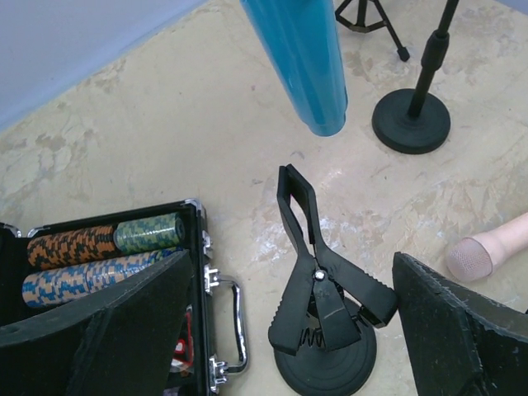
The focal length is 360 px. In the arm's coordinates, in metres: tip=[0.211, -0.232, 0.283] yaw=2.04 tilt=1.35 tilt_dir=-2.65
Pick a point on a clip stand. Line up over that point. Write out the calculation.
Clip stand: at (321, 332)
Spot straight below the gripper: (291, 259)
Offset right in the image ≈ 0.012 m
Offset up in the image ≈ -0.029 m
Image right, in the arm's axes = (cos(yaw), sin(yaw)) = (cos(2.04), sin(2.04)) = (-0.452, 0.892)
Image up, in the arm's axes = (-sin(yaw), cos(yaw)) = (-0.892, -0.452)
Move = offset right * image right + offset up * image up = 0.012 * (-0.452, 0.892) + (-0.029) * (-0.892, -0.452) = (0.020, 0.024) m
Target = tip + move = (0.211, -0.232) + (0.020, 0.024) = (0.231, -0.208) m
Distance to move = sqrt(0.020^2 + 0.024^2) = 0.031 m
Lined up already (within 0.02 m)? 0.031 >= 0.02, so no
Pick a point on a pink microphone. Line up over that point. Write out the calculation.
Pink microphone: at (481, 252)
Spot straight below the gripper: (291, 259)
Offset right in the image ≈ 0.179 m
Offset up in the image ≈ 0.085 m
Image right, in the arm's axes = (cos(yaw), sin(yaw)) = (cos(2.04), sin(2.04)) = (-0.452, 0.892)
Image up, in the arm's axes = (-sin(yaw), cos(yaw)) = (-0.892, -0.452)
Move = offset right * image right + offset up * image up = 0.179 * (-0.452, 0.892) + 0.085 * (-0.892, -0.452) = (-0.157, 0.121) m
Target = tip + move = (0.211, -0.232) + (-0.157, 0.121) = (0.054, -0.111) m
Distance to move = sqrt((-0.157)^2 + 0.121^2) = 0.198 m
Lined up already (within 0.02 m)? 0.198 >= 0.02, so no
